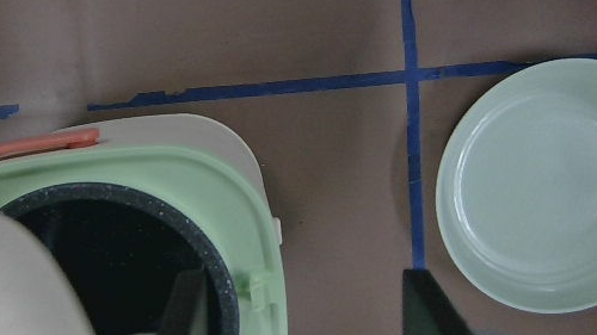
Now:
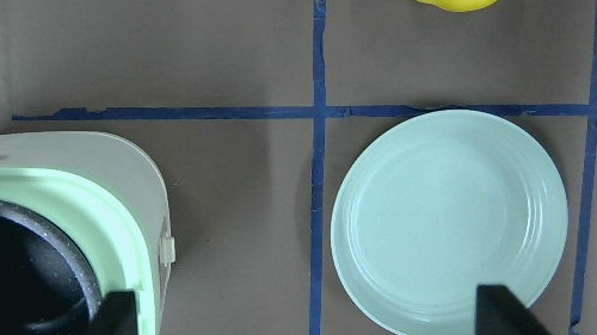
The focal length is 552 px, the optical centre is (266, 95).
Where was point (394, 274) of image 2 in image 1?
[504, 244]
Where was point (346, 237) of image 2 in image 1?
[452, 208]
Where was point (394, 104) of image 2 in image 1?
[491, 60]
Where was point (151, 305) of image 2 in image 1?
[280, 288]
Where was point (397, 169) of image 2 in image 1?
[500, 131]
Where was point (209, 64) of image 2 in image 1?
[291, 34]
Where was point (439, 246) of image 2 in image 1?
[551, 210]
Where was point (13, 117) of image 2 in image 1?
[89, 107]
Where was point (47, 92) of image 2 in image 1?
[122, 77]
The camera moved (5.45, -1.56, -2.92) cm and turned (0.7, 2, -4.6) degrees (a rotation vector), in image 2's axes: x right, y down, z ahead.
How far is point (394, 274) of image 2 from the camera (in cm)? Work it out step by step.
Match in image 1: (504, 244)
Lens distortion: small
With the camera's turn undone = (504, 244) rotated by (-0.7, -2, 4.6) degrees = (470, 267)
Parallax in x = 470 − 394 = 76 px
Pixels from centre = 470 − 266 = 204 px
Depth = (focal length × move right − pixels from centre × move ahead) / parallax = (552 × 5.45 − 204 × (-2.92)) / 76 = (3008.4 − (-595.68)) / 76 = 3604.08 / 76 = 47.4 cm
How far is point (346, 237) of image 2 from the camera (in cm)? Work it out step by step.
Match in image 1: (452, 208)
Lens distortion: small
With the camera's turn undone = (452, 208) rotated by (-0.7, -2, 4.6) degrees = (421, 227)
Parallax in x = 421 − 346 = 75 px
Pixels from centre = 421 − 266 = 155 px
Depth = (focal length × move right − pixels from centre × move ahead) / parallax = (552 × 5.45 − 155 × (-2.92)) / 75 = (3008.4 − (-452.6)) / 75 = 3461 / 75 = 46.1 cm
